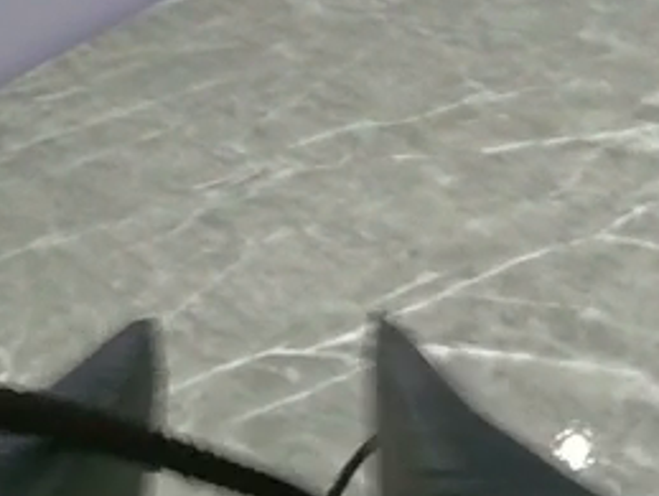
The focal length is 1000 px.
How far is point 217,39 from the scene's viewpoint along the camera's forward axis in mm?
642

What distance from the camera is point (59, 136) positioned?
0.598 m

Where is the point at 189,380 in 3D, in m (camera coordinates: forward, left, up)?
(0.426, 0.060, -0.056)

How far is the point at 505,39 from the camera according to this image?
564mm

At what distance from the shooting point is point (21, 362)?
457mm

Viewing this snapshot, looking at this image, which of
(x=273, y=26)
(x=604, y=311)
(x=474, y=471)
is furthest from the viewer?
(x=273, y=26)

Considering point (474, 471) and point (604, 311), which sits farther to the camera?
point (604, 311)

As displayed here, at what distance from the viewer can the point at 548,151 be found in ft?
1.580

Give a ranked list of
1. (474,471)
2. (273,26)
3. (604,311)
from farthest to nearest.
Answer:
(273,26) → (604,311) → (474,471)

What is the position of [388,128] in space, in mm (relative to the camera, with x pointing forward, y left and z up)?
(526, -30, 63)

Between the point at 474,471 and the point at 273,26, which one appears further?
the point at 273,26

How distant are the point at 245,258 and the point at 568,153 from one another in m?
0.161

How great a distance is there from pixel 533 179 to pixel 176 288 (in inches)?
6.86

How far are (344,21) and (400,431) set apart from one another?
0.535 m

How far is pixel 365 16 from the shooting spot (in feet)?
2.027

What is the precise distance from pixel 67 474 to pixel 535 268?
0.352m

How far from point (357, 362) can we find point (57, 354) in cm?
14.3

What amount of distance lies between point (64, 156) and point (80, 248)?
0.301ft

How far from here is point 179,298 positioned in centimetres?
46.5

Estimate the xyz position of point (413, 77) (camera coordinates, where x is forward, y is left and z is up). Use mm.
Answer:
(556, -46, 95)

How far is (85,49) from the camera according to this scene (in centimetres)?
67.3

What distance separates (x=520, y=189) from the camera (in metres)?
0.467
